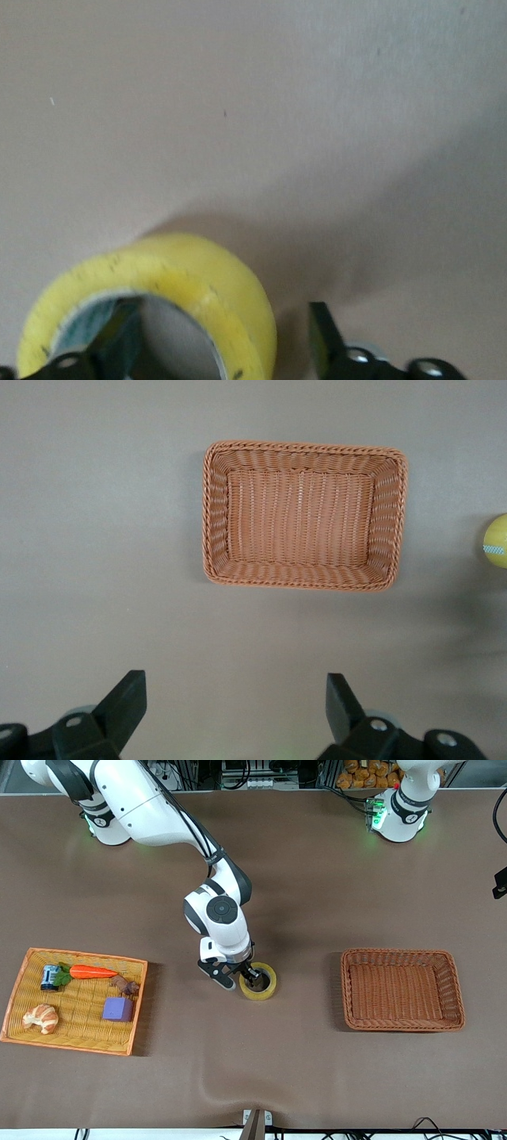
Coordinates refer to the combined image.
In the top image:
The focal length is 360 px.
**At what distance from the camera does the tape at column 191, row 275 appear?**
~14.2 cm

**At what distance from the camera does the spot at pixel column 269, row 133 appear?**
~18.1 cm

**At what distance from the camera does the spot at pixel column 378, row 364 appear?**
~10.8 cm

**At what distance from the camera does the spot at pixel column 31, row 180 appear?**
~20.5 cm

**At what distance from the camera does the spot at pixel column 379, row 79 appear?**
~17.1 cm

